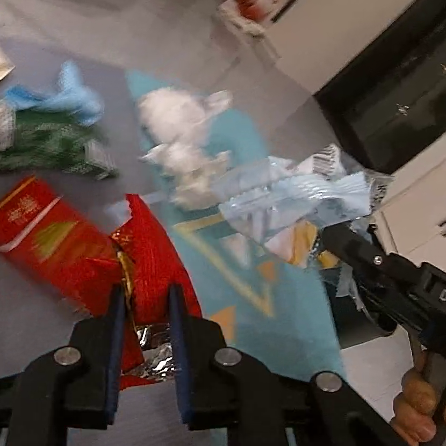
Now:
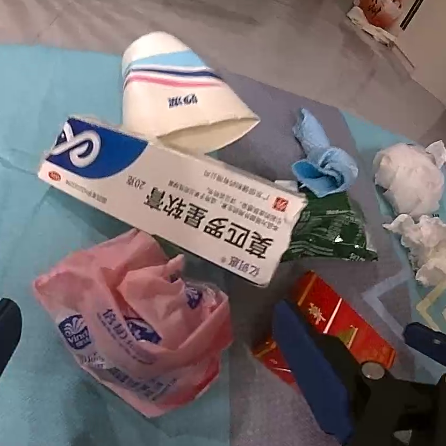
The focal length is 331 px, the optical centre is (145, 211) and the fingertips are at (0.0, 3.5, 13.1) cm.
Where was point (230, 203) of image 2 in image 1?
out of view
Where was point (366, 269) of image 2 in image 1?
[108, 186]
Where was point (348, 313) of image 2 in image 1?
[65, 209]
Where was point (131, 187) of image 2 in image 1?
out of view
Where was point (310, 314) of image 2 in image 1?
[20, 204]
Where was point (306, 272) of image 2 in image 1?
[27, 177]
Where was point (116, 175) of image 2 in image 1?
out of view
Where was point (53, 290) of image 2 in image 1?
out of view
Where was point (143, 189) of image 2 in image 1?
out of view
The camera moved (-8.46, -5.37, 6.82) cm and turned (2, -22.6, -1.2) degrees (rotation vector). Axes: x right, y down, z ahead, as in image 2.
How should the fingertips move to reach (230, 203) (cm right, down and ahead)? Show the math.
In image 1: out of view, so can't triangulate
Estimated depth ≈ 13.8 cm
Right of the camera ≈ 3.7 cm
Down from the camera ≈ -0.4 cm
Offset = (right, down, depth) - fingertips = (3.7, -0.4, 13.8) - (0.0, 3.5, 13.1) = (3.7, -3.9, 0.7) cm
Between the fingers? no
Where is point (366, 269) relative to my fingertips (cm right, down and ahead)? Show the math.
In image 1: (108, 186)
Lens distortion: too large to triangulate
Estimated depth ≈ 20.2 cm
Right of the camera ≈ 16.4 cm
Down from the camera ≈ 4.3 cm
Offset = (right, down, depth) - fingertips = (16.4, 4.3, 20.2) - (0.0, 3.5, 13.1) = (16.4, 0.8, 7.1) cm
Between the fingers? no
